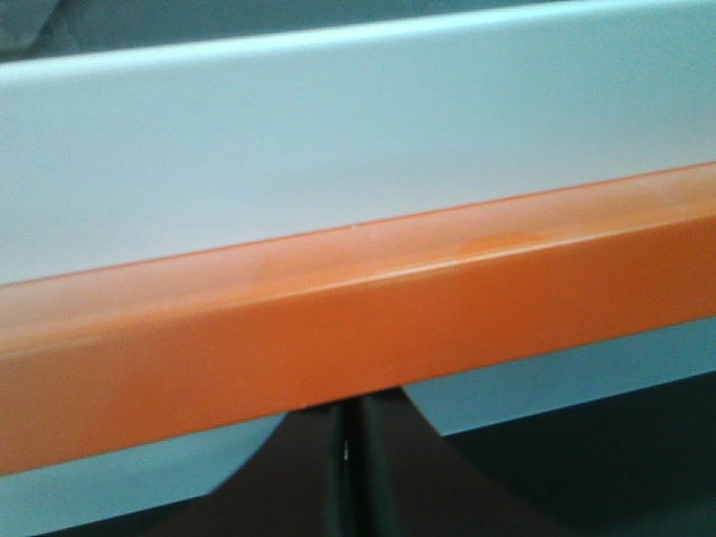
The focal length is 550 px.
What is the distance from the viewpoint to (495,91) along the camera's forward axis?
9.9 cm

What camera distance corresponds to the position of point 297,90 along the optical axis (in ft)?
0.297

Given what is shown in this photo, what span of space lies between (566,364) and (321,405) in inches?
5.37

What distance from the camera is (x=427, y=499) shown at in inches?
2.54

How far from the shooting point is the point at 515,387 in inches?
7.73

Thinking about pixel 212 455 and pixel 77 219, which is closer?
pixel 77 219

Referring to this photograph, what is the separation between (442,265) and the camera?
0.288ft

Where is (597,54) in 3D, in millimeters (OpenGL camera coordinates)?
(45, 34, -100)

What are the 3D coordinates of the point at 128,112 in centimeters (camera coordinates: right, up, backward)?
(-3.4, 2.1, -8.7)

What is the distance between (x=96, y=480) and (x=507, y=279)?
0.145 metres

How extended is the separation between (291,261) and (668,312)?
6.7 centimetres

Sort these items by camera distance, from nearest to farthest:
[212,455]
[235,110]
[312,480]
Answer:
1. [312,480]
2. [235,110]
3. [212,455]

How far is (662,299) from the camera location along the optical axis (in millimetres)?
97

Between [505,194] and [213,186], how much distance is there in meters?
0.057

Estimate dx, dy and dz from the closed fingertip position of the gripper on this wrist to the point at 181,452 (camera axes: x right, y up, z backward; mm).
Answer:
(-51, -35, -51)

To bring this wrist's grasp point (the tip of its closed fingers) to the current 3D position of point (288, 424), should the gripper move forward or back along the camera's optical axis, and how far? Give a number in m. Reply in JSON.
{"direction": "back", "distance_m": 0.035}

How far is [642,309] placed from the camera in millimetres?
97

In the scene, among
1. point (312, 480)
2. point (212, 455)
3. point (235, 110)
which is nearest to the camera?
point (312, 480)

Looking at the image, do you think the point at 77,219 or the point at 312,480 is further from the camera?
the point at 77,219

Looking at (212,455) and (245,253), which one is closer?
(245,253)

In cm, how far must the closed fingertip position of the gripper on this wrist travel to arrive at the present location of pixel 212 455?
7.9

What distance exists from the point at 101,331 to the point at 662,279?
9.1 cm

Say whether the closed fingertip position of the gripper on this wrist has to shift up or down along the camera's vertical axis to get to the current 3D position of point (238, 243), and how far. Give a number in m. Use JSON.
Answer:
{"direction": "up", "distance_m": 0.030}

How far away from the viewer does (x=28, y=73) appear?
0.267 ft

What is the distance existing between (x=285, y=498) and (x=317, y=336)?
0.087 ft

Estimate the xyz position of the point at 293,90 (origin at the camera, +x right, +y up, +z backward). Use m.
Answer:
(-0.009, 0.025, -0.090)

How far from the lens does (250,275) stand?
9.0 centimetres
